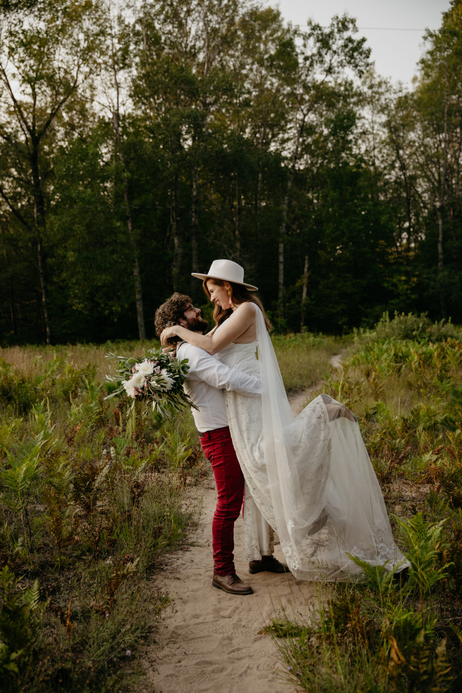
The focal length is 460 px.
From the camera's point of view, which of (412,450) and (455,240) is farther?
(455,240)

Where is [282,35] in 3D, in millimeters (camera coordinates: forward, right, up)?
(23531, 2631, 15830)

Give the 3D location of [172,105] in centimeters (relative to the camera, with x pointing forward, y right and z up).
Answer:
(2152, -272, 1120)

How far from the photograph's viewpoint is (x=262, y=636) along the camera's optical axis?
2732 millimetres

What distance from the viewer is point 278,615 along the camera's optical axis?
9.47ft

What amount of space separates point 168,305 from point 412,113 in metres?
30.8

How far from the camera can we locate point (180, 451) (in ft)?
16.7

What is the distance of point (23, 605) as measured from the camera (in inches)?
93.4

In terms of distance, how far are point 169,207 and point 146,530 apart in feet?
65.9

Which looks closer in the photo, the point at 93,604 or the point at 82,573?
the point at 93,604

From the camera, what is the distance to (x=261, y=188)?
83.5 feet

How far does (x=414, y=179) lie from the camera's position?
32625 mm

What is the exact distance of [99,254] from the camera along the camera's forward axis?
2025cm

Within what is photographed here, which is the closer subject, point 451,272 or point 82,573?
point 82,573

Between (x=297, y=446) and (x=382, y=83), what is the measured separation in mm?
32040

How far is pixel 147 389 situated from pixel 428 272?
95.3 feet

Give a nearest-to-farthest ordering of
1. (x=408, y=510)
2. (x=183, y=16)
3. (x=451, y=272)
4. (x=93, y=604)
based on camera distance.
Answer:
1. (x=93, y=604)
2. (x=408, y=510)
3. (x=183, y=16)
4. (x=451, y=272)

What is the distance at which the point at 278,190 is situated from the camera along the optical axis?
25.9 m

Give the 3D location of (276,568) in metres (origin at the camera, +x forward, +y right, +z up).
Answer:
(3.46, 0.34, -1.66)

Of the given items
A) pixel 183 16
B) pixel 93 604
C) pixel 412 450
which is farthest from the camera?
pixel 183 16

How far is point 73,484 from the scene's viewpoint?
148 inches

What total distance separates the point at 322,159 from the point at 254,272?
1035 cm

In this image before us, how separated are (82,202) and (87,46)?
733 cm
